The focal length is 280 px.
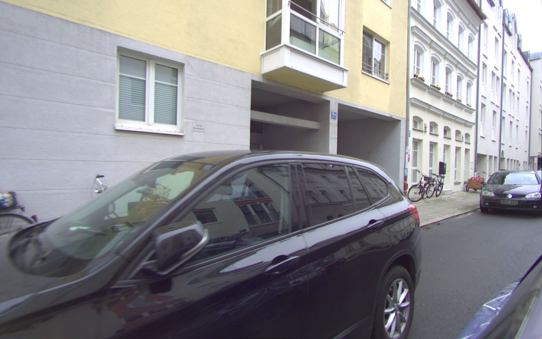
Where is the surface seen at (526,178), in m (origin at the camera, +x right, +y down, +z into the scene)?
(9.82, 0.43, 10.62)

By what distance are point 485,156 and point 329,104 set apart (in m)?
19.0

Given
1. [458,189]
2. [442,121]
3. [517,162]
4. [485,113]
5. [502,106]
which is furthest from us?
[517,162]

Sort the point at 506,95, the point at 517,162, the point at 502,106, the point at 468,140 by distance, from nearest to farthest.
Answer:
the point at 468,140 < the point at 502,106 < the point at 506,95 < the point at 517,162

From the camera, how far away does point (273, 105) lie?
9994 millimetres

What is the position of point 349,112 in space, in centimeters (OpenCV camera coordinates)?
(328, -206, 1125)

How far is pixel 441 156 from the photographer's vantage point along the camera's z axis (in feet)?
45.7

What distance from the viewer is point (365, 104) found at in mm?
9180

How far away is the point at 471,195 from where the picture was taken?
46.5 ft

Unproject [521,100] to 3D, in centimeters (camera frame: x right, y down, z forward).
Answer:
(2577, -644, 2844)

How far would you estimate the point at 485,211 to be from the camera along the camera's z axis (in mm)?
9884

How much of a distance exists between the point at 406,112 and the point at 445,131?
467cm

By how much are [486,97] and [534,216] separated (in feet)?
46.0

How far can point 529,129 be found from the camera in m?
31.2

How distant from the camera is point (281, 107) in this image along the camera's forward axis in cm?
971

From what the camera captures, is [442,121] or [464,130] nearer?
[442,121]

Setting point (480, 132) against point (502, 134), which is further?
point (502, 134)

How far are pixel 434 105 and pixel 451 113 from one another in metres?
2.42

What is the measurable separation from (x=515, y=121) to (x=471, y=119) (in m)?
14.4

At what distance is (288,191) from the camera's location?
10.6 ft

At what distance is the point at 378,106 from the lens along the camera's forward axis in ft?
32.0

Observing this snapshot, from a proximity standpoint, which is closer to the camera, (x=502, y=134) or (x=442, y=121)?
(x=442, y=121)

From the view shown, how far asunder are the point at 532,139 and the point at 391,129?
3398 centimetres
